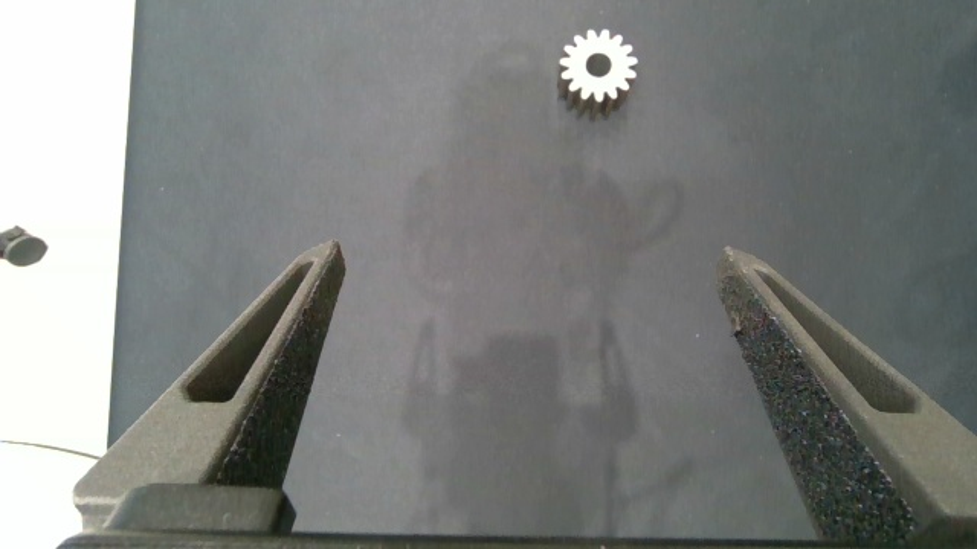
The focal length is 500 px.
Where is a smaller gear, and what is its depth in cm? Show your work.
Position in the image: (599, 75)
Opposite edges: (565, 57), (628, 88)
Size in the image = sqrt((628 - 565)**2 + (88 - 57)**2) = 70 px
Actual size ~ 3.9 cm
Distance from the camera = focal length * actual size / size in the image = 500 * 3.9 / 70 = 27.9 cm
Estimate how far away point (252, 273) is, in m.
0.300
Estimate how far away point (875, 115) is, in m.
0.289
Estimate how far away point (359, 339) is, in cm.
29.3
